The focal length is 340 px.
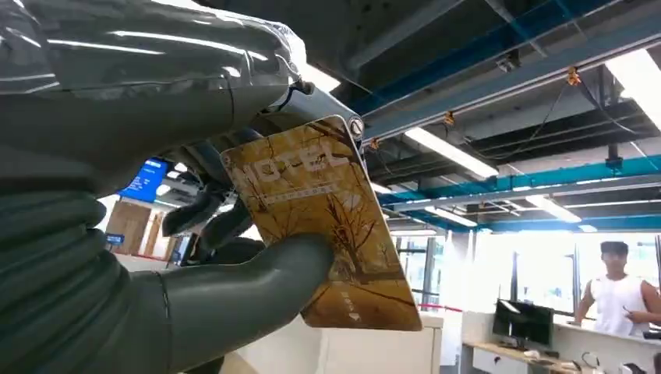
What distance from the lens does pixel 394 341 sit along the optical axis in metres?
0.460

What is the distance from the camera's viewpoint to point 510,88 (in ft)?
7.701

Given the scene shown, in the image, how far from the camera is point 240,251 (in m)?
1.007

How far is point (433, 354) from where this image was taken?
19.36 inches

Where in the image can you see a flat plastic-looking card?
[323,226]

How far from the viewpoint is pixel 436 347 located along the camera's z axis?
497mm
